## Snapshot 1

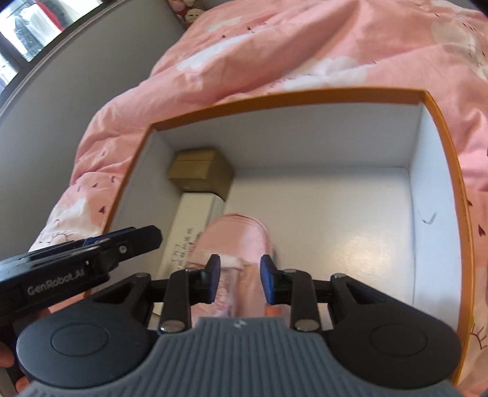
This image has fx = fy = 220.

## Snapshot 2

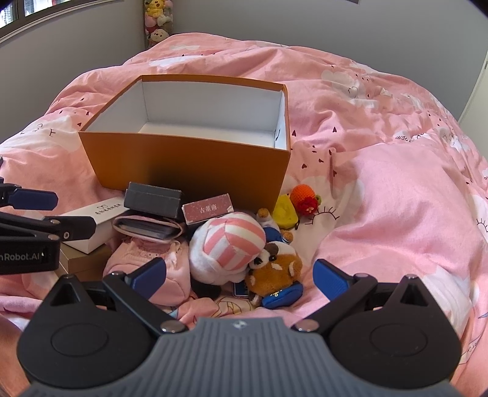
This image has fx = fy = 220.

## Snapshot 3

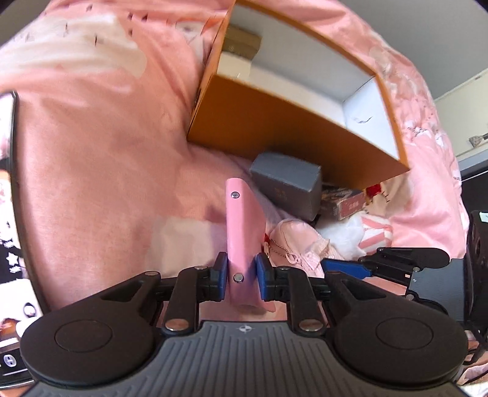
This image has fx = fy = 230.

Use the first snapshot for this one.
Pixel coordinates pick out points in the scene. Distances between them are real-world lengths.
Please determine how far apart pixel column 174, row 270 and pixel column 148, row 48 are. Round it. 66 in
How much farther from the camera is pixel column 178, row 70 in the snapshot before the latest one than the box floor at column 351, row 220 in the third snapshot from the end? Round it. 12 in
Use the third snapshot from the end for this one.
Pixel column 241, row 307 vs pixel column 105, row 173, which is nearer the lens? pixel column 241, row 307
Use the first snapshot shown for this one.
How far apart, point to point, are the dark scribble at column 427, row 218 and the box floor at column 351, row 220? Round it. 3 in
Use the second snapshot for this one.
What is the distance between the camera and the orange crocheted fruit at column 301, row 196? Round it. 14 in
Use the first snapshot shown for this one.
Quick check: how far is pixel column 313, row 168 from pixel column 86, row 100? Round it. 53 in
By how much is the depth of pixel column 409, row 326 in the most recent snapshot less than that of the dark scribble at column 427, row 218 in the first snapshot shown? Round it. 4 in
